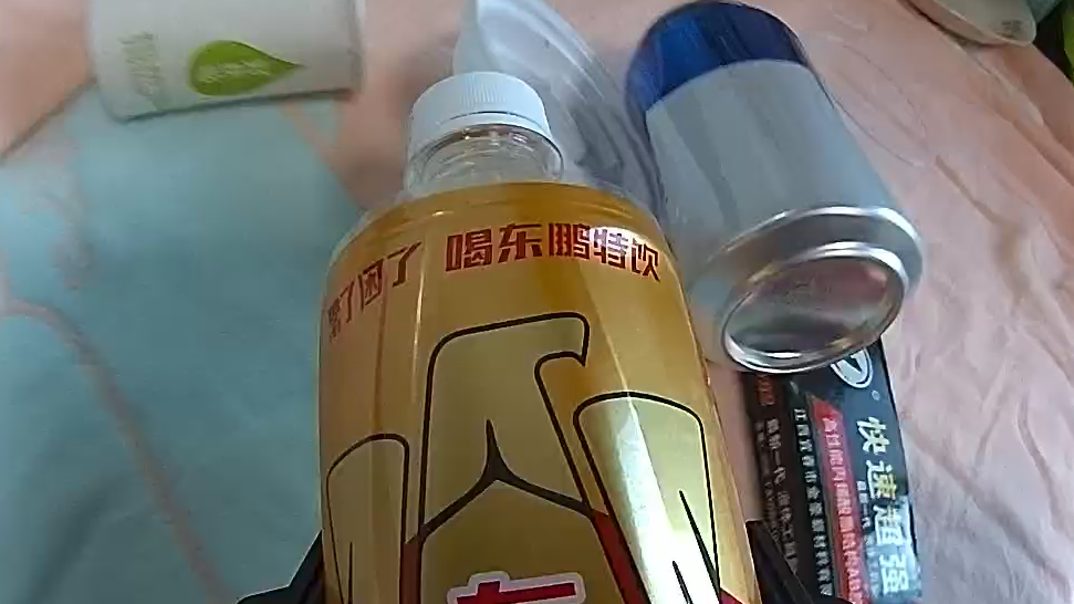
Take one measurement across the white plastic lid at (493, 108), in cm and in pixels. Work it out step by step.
Physical size ≈ 2.6 cm
Edges: (410, 119), (542, 102)
Apparent size = √((542 − 410)² + (119 − 102)²) = 133 px
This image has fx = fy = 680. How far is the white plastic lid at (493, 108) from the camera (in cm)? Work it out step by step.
Depth = focal length × physical size ÷ apparent size = 680 × 2.6 ÷ 133 = 13.3 cm
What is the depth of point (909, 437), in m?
0.217
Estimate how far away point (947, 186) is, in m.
0.288
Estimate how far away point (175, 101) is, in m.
0.180
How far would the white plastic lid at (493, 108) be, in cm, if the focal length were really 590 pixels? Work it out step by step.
Depth = focal length × physical size ÷ apparent size = 590 × 2.6 ÷ 133 = 11.5 cm
